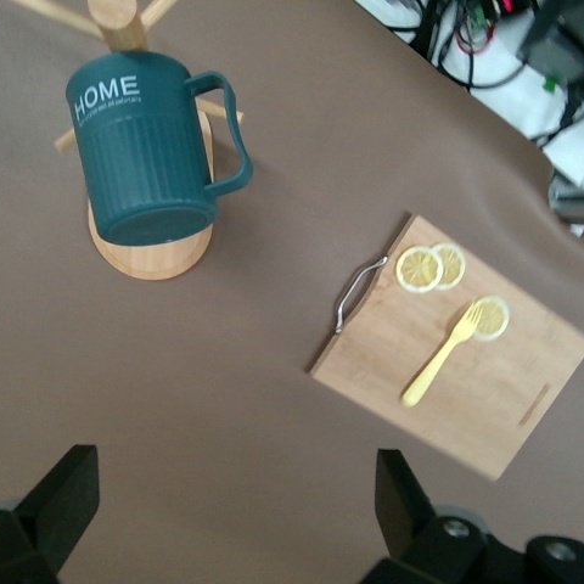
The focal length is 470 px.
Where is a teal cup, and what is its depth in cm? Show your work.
Pixel: (133, 108)
Edge pixels: (141, 51), (184, 238)
Span in the image = √((184 - 141)² + (238 - 51)²) = 192 px
Physical span ≈ 11.6 cm
Distance = focal length · physical span / span in the image = 470 · 11.6 / 192 = 28.4 cm
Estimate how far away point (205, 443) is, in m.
0.602
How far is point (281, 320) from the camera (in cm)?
58.8
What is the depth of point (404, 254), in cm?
57.6
